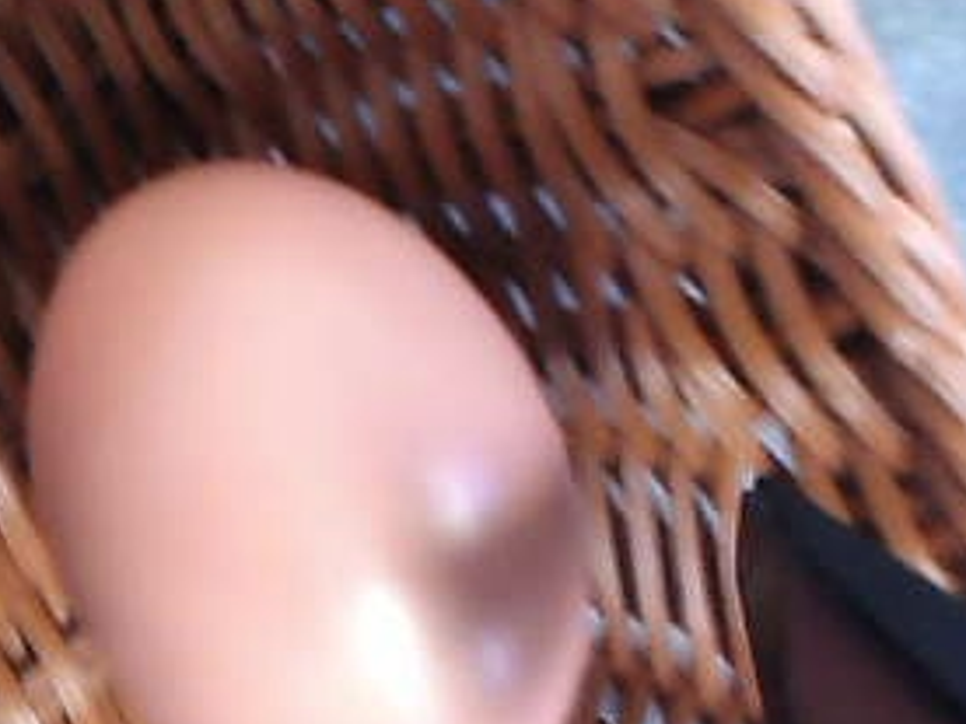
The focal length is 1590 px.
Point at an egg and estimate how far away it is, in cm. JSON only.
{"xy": [309, 505], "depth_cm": 12.4}
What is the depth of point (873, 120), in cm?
12.7
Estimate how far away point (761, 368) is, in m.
0.138
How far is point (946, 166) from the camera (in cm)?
21.4
